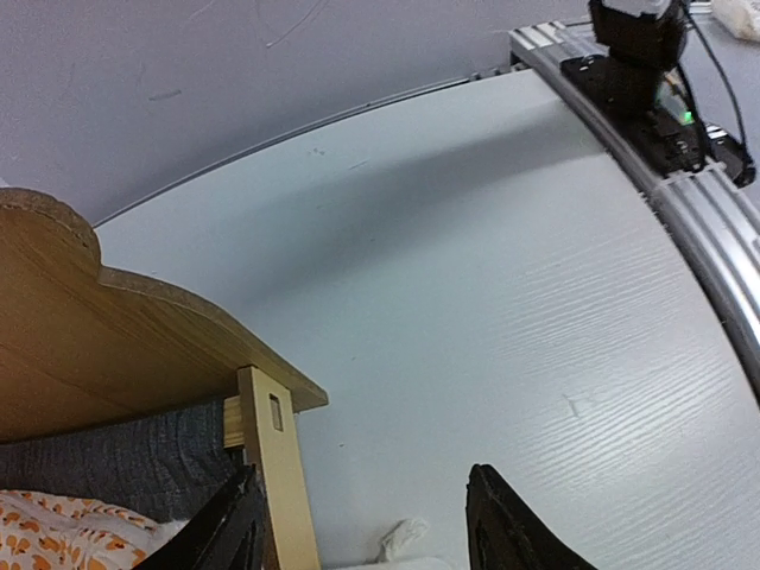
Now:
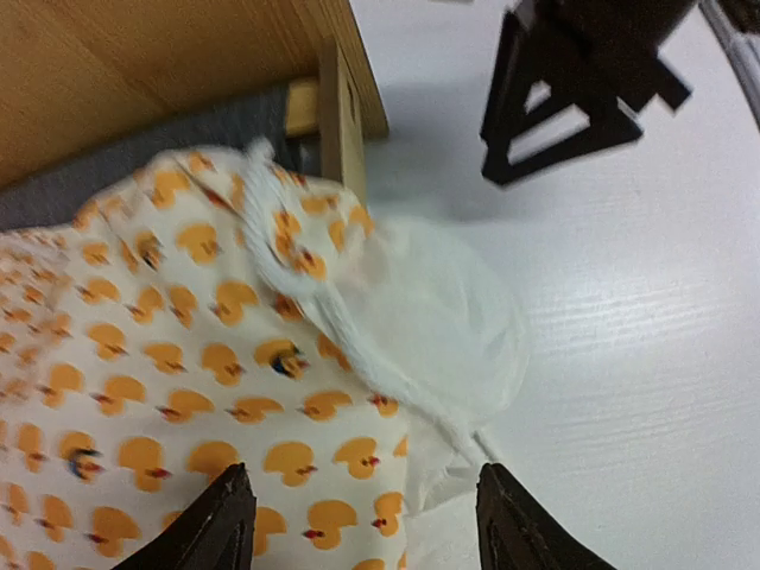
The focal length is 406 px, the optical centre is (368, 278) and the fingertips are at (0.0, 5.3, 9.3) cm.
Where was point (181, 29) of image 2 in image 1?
[117, 367]
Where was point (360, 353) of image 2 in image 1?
out of view
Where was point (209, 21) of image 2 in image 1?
[137, 362]
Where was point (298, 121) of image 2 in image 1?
[233, 433]
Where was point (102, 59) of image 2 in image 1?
[63, 382]
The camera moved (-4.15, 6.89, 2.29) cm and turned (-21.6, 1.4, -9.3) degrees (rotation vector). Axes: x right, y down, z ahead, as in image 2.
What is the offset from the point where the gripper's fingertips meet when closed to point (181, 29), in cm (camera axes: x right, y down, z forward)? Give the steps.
Match in image 1: (117, 367)
Lens distortion: too large to triangulate
Depth ≈ 14.4 cm
Right of the camera ≈ -8.4 cm
Down from the camera ≈ -11.1 cm
From the fingertips = (right, down, depth) - fingertips = (-8.4, -11.1, 14.4) - (0.0, 5.3, 9.3) = (-8.4, -16.4, 5.1) cm
Between the fingers? no
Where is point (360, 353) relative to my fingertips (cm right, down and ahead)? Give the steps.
Match in image 1: out of view, so can't triangulate
Depth ≈ 15.6 cm
Right of the camera = (x - centre x) × depth / focal length = (360 - 368) × 15.6 / 406 = -0.3 cm
Down from the camera = (y - centre y) × depth / focal length = (353 - 278) × 15.6 / 406 = 2.9 cm
From the fingertips = (right, down, depth) - fingertips = (-0.3, 2.9, 15.6) - (0.0, 5.3, 9.3) = (-0.3, -2.4, 6.3) cm
Between the fingers? no
